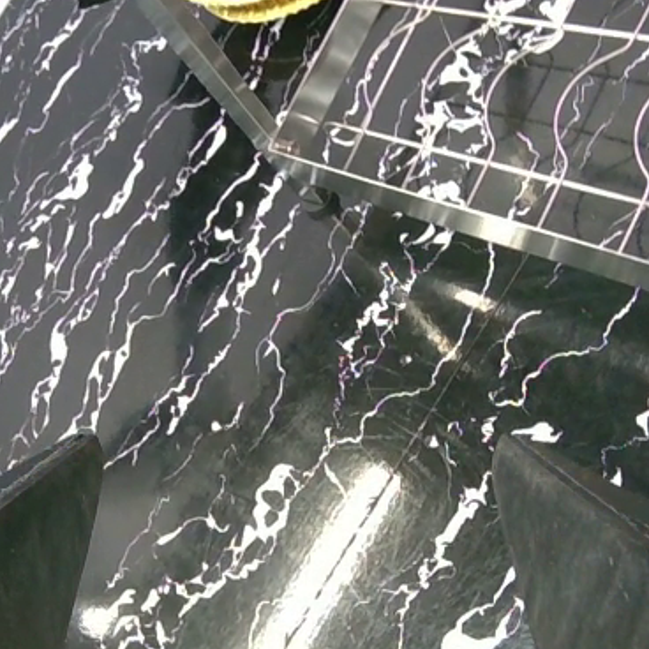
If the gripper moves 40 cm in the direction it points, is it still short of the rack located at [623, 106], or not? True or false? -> False.
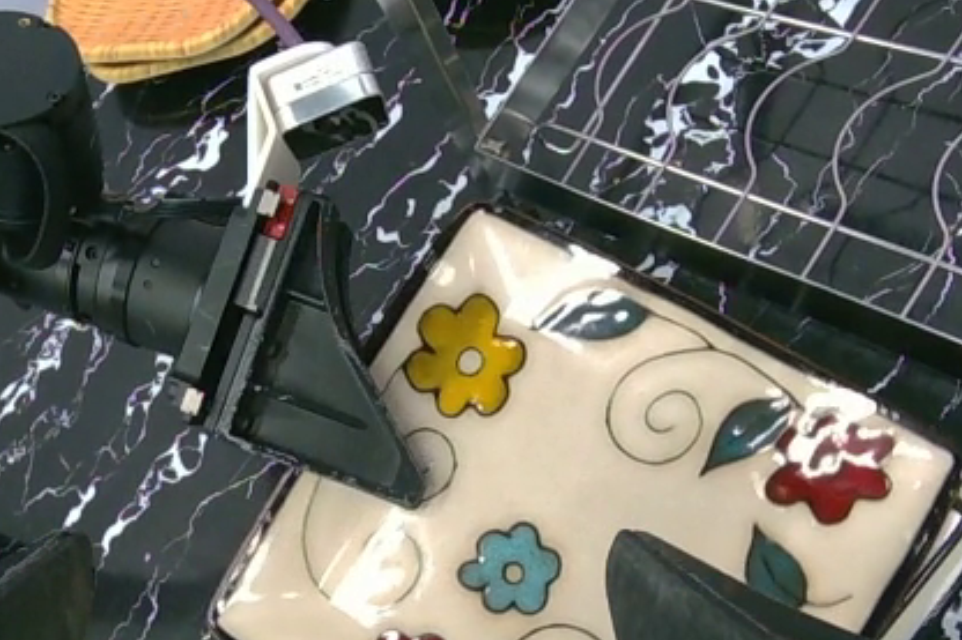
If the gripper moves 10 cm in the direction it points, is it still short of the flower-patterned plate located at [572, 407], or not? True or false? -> True.
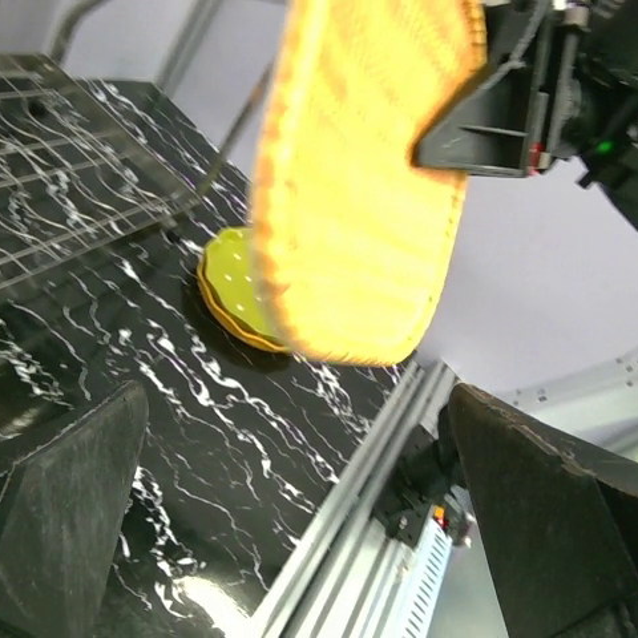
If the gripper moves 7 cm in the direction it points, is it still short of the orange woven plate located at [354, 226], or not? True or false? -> True.
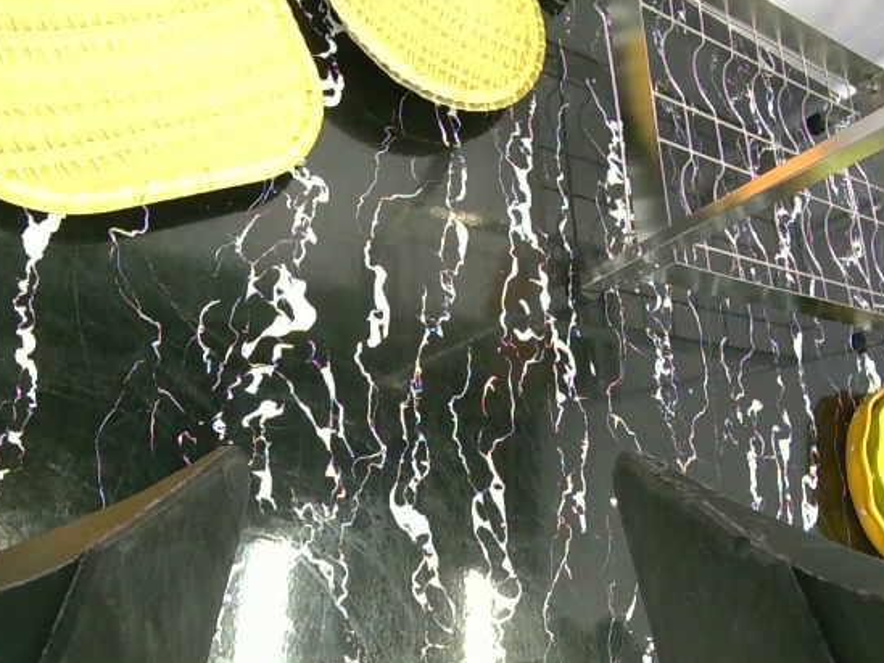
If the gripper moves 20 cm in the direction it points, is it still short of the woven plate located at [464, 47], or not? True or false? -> True.
